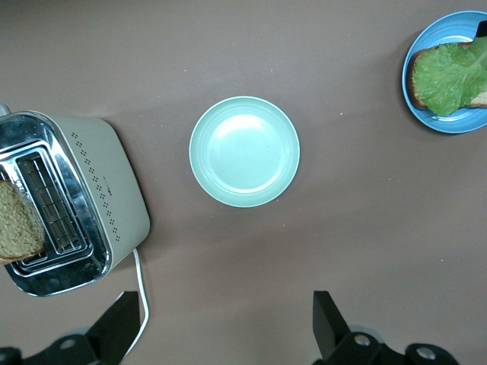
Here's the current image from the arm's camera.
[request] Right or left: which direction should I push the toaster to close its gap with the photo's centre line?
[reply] Right
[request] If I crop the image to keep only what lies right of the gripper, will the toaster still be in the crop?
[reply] No
